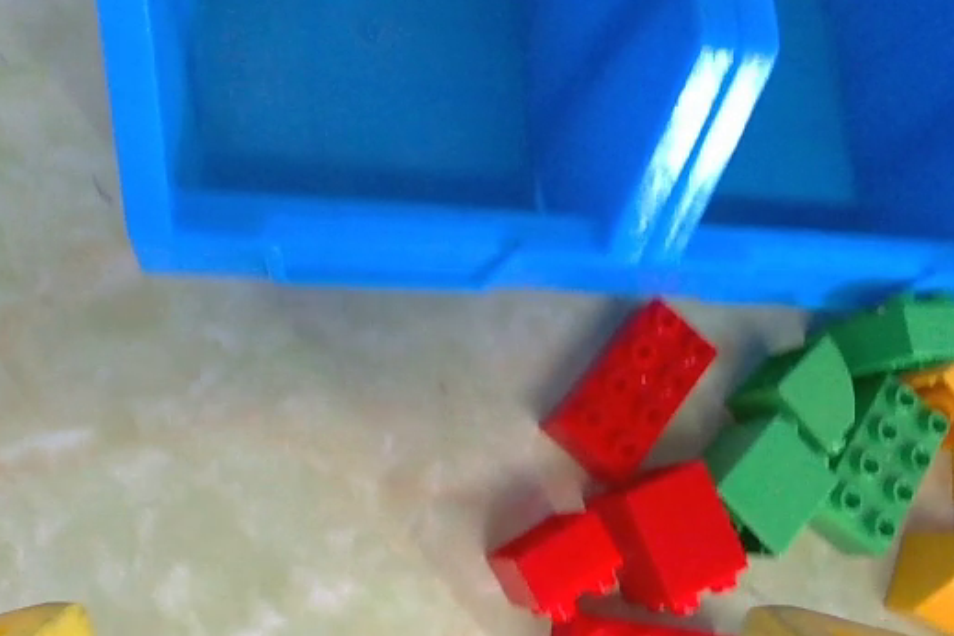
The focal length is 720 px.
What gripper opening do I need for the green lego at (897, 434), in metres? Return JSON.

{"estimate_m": 0.03}

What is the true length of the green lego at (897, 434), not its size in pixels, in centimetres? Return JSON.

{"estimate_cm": 7}

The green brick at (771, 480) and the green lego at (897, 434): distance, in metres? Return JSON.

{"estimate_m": 0.07}

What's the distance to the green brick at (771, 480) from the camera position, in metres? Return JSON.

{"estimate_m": 0.24}

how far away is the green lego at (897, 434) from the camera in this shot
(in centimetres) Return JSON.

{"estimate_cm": 27}

